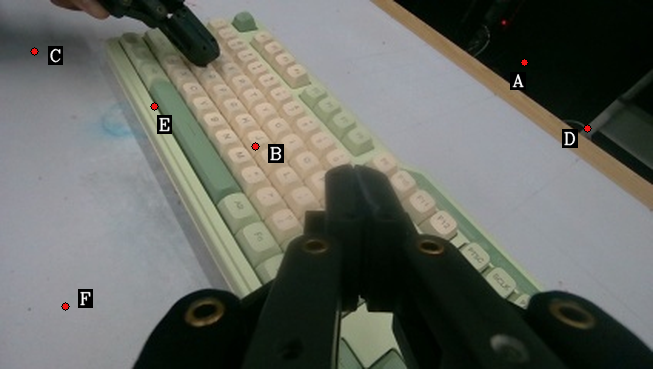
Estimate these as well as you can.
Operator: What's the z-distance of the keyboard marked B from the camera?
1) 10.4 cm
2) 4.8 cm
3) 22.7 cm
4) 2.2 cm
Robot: 3
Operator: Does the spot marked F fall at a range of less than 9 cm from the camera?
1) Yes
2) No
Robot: 2
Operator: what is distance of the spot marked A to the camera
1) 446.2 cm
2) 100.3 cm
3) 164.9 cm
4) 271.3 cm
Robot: 3
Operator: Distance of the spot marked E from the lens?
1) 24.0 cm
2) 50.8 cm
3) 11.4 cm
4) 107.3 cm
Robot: 1
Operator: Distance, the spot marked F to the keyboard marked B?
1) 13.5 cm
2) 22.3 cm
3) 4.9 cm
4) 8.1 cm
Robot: 1
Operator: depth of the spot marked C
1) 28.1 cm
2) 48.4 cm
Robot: 1
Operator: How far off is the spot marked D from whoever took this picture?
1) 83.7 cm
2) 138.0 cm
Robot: 2
